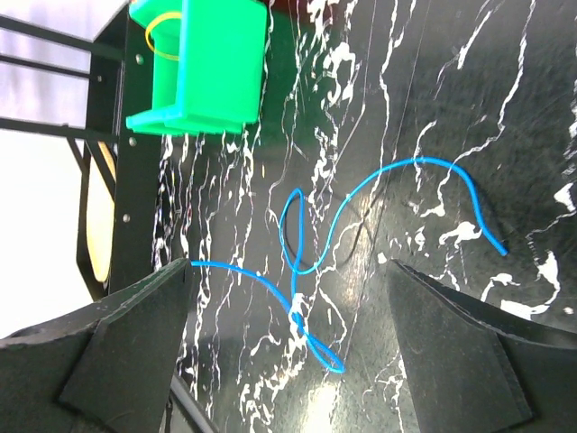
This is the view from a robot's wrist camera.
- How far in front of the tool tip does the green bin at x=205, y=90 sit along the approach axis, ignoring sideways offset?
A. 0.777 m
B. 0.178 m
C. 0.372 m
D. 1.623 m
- B
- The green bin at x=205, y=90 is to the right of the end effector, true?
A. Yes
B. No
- B
